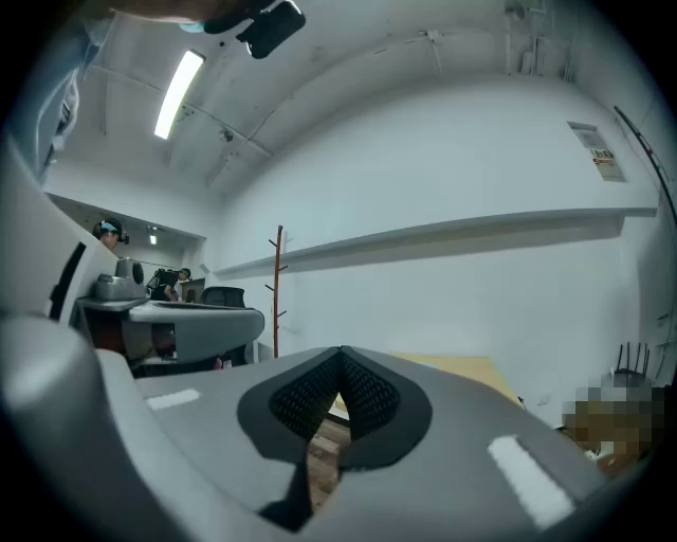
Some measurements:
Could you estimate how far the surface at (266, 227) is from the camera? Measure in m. 1.60
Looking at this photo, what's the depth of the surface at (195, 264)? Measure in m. 3.17
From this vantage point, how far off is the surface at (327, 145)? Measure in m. 1.33
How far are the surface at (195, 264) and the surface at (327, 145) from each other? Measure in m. 4.11
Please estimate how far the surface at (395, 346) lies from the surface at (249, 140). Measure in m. 2.74
